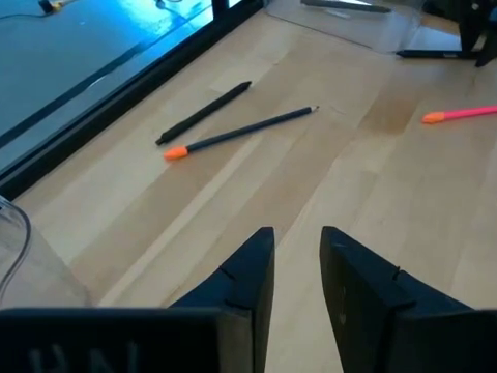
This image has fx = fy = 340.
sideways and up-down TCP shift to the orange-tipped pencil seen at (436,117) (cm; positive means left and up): -18.7, 0.2
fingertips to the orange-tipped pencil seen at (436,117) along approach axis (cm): 29.7
